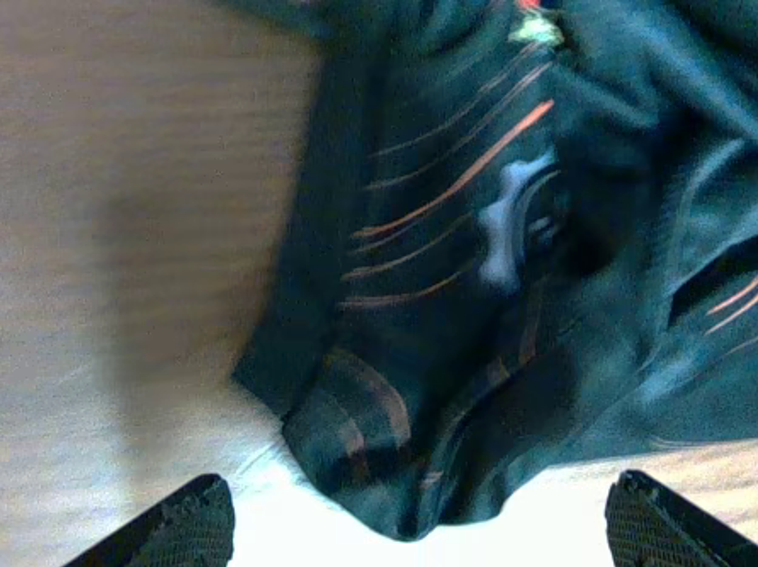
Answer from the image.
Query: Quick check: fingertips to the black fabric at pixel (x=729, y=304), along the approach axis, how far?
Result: 5.9 centimeters
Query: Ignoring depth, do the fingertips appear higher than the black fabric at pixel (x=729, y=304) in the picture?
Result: no
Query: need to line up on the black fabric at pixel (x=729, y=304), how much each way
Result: right: 8.1 centimeters, up: 0.9 centimeters
